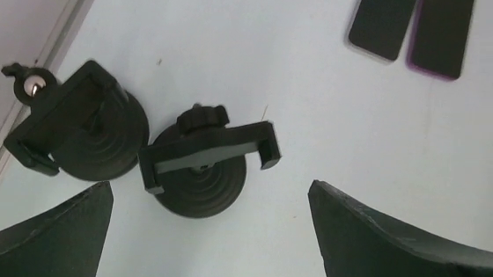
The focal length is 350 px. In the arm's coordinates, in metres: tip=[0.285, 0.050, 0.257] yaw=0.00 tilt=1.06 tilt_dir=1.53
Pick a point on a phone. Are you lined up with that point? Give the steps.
Phone: pixel (386, 7)
Going straight down, the gripper lands at: (197, 194)
Error right in the picture ~ 0.241 m
Error up in the picture ~ 0.235 m
Picture right, in the arm's axes = (cos(yaw), sin(yaw)) = (cos(0.00), sin(0.00)) = (1.000, 0.000)
Picture up, in the arm's axes = (-sin(yaw), cos(yaw)) = (0.000, 1.000)
Move = error right * picture right + error up * picture up = 0.241 * (1.000, 0.000) + 0.235 * (0.000, 1.000) = (0.241, 0.235) m
New position = tip + move = (0.285, 0.050) + (0.241, 0.235) = (0.526, 0.285) m
Distance to move = sqrt(0.241**2 + 0.235**2) = 0.337 m
Lined up (within 0.02 m)? 0.337 >= 0.02, so no
